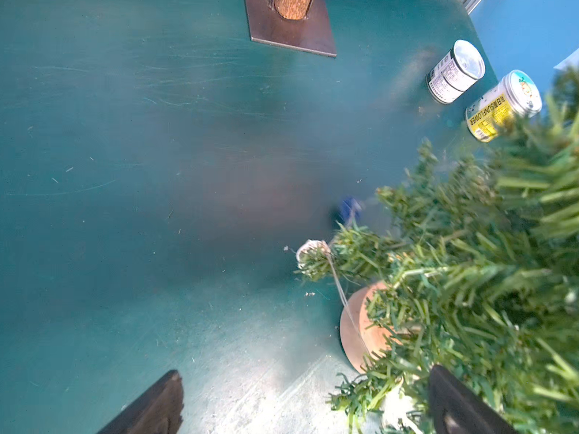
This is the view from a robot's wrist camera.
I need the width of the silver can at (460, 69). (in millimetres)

Best guess: 68 mm.

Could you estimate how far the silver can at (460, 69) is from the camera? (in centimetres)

The depth is 42.6 cm.

